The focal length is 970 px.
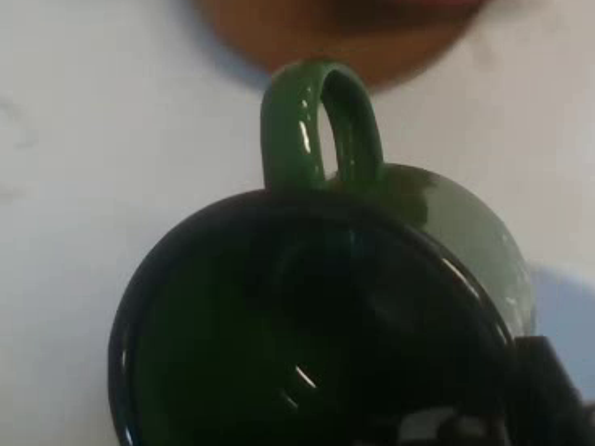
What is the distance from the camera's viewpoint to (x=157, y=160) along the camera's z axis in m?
0.447

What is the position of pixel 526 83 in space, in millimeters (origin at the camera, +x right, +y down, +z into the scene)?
(100, -61, 425)

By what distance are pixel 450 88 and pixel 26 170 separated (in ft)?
0.646

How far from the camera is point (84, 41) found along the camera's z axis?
0.462 m

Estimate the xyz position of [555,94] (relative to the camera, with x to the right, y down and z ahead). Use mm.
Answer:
(112, -56, 422)

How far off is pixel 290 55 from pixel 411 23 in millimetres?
54

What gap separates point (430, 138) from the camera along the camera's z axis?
42.6 cm

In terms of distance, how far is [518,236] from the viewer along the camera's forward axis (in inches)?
16.27

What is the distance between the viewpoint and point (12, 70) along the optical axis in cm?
46.5

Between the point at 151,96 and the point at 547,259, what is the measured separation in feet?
0.631

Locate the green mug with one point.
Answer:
(308, 361)

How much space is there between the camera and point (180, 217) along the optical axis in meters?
0.440

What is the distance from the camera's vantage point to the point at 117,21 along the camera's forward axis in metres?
0.462

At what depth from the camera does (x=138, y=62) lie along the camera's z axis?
0.456 metres

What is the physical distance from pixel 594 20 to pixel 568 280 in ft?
0.378
